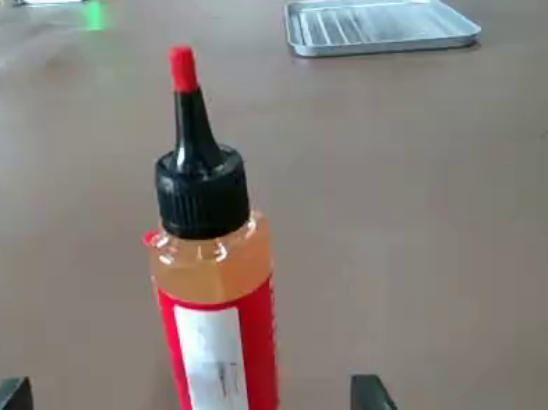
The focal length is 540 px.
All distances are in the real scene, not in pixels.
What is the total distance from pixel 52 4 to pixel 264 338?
1.104 m

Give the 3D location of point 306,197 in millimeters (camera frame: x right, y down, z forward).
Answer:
(18, -5, 319)

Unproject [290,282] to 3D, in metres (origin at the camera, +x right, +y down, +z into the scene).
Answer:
(0.007, 0.035, 0.252)

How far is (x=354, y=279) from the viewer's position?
25.1 cm

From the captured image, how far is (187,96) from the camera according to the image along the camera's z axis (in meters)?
0.119

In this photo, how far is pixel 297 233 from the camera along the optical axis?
286 mm

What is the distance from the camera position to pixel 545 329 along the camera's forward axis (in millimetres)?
220

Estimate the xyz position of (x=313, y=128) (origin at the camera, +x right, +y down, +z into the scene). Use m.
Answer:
(0.028, -0.057, 0.405)

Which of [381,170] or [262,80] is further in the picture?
[262,80]

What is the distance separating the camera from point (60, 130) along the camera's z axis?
0.433 m

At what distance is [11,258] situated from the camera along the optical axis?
27.6 cm

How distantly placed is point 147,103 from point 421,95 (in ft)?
0.777

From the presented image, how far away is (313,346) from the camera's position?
0.710 ft

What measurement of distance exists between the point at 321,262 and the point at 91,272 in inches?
4.48

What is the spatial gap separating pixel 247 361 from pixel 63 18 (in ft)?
2.948

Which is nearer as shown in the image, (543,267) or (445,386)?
(445,386)

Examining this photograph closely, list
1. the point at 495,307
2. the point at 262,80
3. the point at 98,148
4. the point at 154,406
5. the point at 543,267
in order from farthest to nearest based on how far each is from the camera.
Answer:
the point at 262,80, the point at 98,148, the point at 543,267, the point at 495,307, the point at 154,406

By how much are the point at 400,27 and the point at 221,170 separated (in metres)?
0.578

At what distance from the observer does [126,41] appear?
703mm

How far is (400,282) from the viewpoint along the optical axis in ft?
0.815

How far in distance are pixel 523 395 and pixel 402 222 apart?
0.373ft

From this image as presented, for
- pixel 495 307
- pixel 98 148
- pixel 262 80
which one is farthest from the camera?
pixel 262 80

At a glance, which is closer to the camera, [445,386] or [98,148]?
[445,386]
